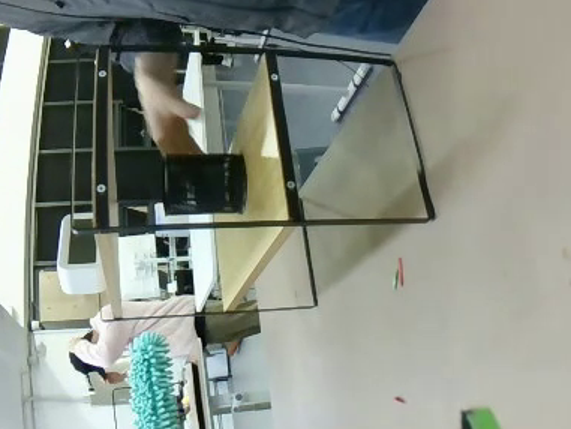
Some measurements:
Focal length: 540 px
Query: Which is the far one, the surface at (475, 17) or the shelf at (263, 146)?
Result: shelf at (263, 146)
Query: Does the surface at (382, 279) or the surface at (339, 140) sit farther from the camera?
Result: surface at (339, 140)
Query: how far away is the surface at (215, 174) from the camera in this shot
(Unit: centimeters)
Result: 67.2
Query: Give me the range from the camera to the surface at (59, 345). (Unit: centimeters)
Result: 532.3
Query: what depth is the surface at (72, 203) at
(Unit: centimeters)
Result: 566.8
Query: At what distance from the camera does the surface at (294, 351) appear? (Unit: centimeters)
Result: 103.7
